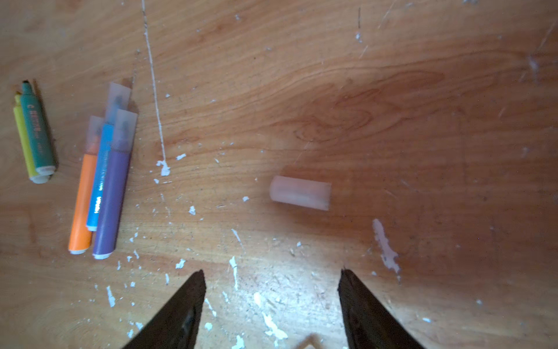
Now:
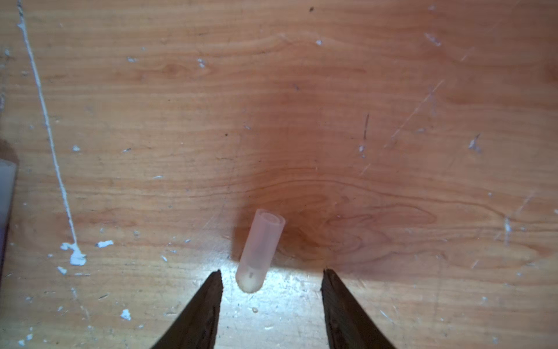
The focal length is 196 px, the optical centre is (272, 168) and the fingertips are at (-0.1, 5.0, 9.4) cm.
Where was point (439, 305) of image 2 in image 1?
[468, 165]
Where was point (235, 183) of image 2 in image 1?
[263, 91]
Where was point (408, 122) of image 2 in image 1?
[396, 2]
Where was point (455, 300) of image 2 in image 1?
[488, 157]
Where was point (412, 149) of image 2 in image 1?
[405, 21]
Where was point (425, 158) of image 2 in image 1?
[419, 26]
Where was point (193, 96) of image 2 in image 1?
[233, 39]
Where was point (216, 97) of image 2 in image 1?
[247, 35]
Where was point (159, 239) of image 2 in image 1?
[213, 146]
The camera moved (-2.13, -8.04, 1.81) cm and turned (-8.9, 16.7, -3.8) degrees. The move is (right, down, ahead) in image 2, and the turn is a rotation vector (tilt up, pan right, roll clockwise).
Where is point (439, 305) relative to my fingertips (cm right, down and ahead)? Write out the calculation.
Match in image 1: (468, 165)
Lens distortion: small
Corrected for the turn = (468, 165) rotated by (8.9, -16.7, 3.8) degrees = (379, 147)
Parallax in y = 147 − 305 = -158 px
Pixels from centre = 147 − 168 = -21 px
Depth = (focal length × move down − pixels from centre × move ahead) / parallax = (196 × (-8.04) − (-21) × 1.81) / (-158) = (-1575.84 − (-38.01)) / (-158) = -1537.83 / (-158) = 9.7 cm
Right of the camera ≈ 8.4 cm
Down from the camera ≈ 6.4 cm
From the fingertips = (right, down, depth) − fingertips = (8.4, 6.4, 9.7) − (-0.1, 5.0, 9.4) = (8.5, 1.4, 0.3) cm
Between the fingers? no
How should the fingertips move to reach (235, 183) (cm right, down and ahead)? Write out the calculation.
Match in image 1: (263, 91)
Lens distortion: small
Corrected for the turn = (263, 91) rotated by (8.9, -16.7, 3.8) degrees = (207, 45)
Parallax in y = 45 − 183 = -138 px
Pixels from centre = 45 − 168 = -123 px
Depth = (focal length × move down − pixels from centre × move ahead) / parallax = (196 × (-8.04) − (-123) × 1.81) / (-138) = (-1575.84 − (-222.63)) / (-138) = -1353.21 / (-138) = 9.8 cm
Right of the camera = (x − centre x) × depth / focal length = (235 − 272) × 9.8 / 196 = -1.9 cm
Down from the camera = (y − centre y) × depth / focal length = (183 − 168) × 9.8 / 196 = 0.8 cm
From the fingertips = (right, down, depth) − fingertips = (-1.9, 0.8, 9.8) − (-0.1, 5.0, 9.4) = (-1.8, -4.2, 0.4) cm
Between the fingers? no
